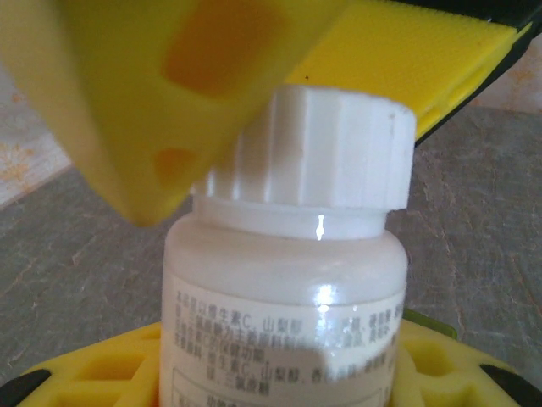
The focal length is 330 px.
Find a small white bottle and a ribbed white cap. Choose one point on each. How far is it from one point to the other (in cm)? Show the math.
Small white bottle: pixel (284, 269), depth: about 5.0 cm
Ribbed white cap: pixel (323, 147), depth: about 4.9 cm
Offset across the image: about 1.9 cm
Depth offset = 5.0 - 4.9 = 0.1 cm
Distance = sqrt(offset across the image^2 + depth offset^2) = sqrt(1.9^2 + 0.1^2) = 1.9 cm
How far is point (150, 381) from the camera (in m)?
0.06
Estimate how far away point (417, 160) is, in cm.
38.5
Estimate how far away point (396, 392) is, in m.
0.06
